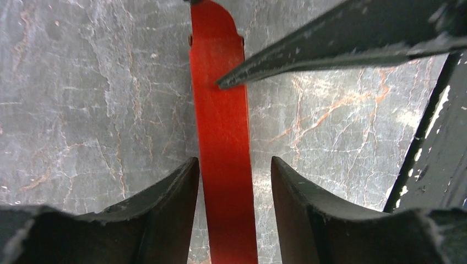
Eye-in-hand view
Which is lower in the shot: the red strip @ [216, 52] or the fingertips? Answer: the fingertips
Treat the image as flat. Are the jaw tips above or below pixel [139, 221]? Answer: above
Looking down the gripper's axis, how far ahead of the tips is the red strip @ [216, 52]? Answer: 0.5 inches
